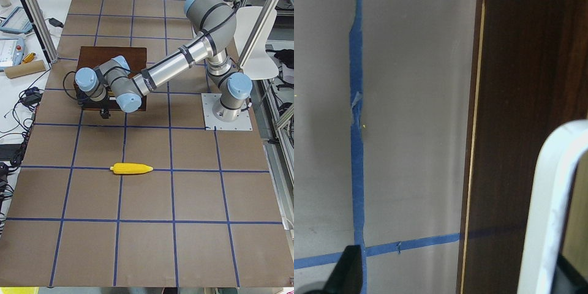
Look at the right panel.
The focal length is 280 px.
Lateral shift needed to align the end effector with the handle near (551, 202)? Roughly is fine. 5 cm right or so.
